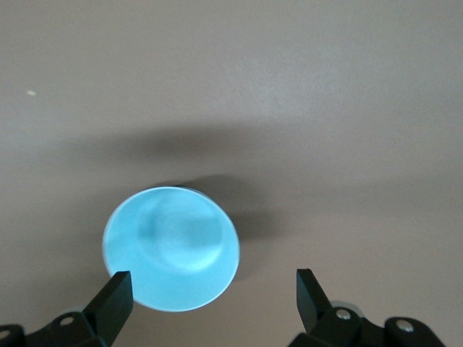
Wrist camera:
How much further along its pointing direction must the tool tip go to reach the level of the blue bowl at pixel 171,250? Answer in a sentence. Looking down the gripper's axis, the fingertips are behind the blue bowl at pixel 171,250 by 0.135 m.
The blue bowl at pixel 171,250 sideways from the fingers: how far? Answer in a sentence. Laterally, the blue bowl at pixel 171,250 lies away from the gripper tips by 0.054 m left.
